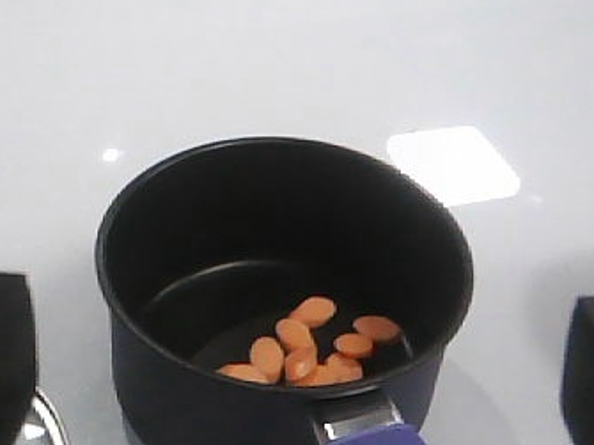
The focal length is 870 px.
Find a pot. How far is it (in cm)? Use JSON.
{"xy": [240, 229], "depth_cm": 48.5}
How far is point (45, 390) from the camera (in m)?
0.42
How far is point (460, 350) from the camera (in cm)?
46.3
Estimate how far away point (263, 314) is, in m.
0.47
